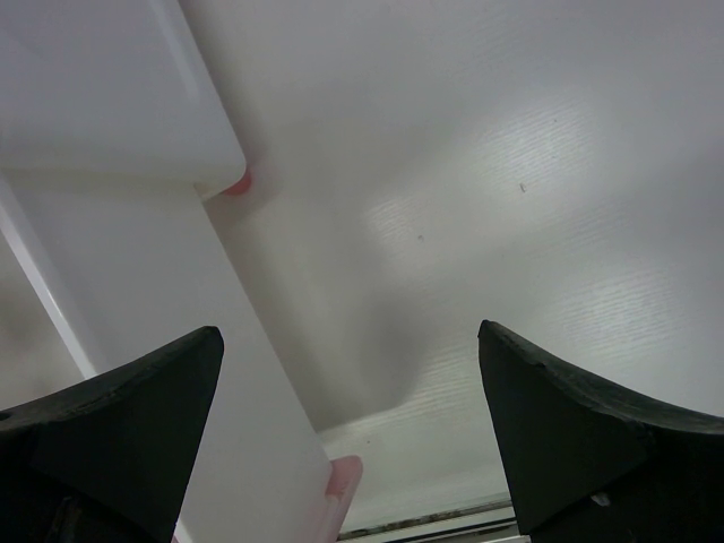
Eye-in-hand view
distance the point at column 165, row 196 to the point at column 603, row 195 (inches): 12
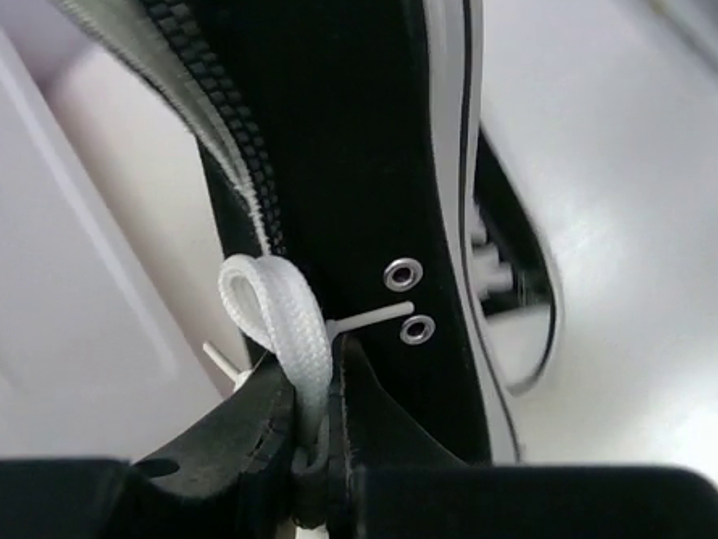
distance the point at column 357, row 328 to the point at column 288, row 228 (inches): 1
